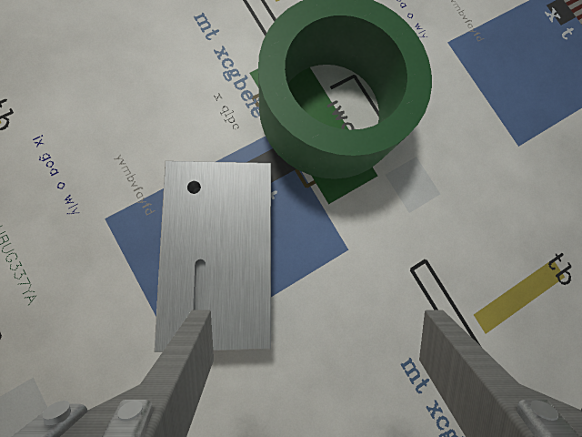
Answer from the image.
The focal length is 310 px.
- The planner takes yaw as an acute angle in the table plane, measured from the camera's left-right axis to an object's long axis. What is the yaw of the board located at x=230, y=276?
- ~90°.
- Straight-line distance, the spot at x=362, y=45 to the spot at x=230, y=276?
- ~180 mm.
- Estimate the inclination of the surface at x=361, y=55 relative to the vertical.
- ~0°.
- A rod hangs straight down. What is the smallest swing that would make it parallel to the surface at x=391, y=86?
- ~0°.
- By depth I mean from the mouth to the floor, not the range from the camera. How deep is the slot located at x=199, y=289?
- ~5 mm.
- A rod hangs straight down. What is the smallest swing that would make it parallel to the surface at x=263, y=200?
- ~90°.
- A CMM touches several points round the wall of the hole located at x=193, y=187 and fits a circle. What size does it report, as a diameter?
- ~9 mm.
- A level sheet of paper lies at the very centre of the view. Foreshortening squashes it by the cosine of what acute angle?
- ~10°.
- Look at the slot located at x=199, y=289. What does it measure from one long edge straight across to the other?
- ~7 mm.
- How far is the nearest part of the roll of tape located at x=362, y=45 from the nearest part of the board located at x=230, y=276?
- ~13 mm.
